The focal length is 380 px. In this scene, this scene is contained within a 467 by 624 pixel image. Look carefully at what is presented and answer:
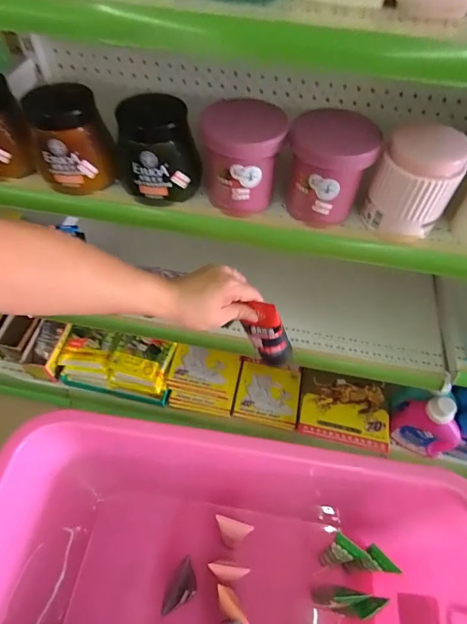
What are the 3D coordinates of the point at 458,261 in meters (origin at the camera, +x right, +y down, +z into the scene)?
(0.305, -0.067, 0.524)

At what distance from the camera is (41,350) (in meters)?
1.090

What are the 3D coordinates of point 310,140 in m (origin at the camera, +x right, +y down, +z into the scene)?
(0.094, -0.209, 0.480)

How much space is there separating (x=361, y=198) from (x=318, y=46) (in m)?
0.232

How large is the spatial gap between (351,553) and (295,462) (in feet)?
0.599

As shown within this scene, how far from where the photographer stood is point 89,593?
0.585 meters

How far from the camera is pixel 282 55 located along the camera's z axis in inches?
14.63

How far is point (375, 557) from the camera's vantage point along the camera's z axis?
49.2cm

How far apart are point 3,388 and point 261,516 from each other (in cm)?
88.2

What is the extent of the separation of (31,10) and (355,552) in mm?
714

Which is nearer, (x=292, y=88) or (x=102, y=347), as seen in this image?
(x=292, y=88)

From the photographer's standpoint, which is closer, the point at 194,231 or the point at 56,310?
the point at 56,310

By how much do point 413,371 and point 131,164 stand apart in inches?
25.22

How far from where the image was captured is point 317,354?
800 mm

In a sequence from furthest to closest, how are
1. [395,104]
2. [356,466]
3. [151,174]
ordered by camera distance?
[395,104], [151,174], [356,466]

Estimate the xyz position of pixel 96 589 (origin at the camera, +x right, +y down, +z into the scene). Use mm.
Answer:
(-217, 439, 591)

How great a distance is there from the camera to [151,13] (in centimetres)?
36.2

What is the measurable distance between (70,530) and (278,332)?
0.472 meters

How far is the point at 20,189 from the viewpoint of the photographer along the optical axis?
576 millimetres

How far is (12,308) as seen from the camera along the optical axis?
0.350 m

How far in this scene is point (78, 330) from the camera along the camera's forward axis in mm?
1108

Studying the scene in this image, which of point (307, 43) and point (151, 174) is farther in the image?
point (151, 174)

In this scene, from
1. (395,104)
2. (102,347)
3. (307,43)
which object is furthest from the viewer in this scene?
(102,347)
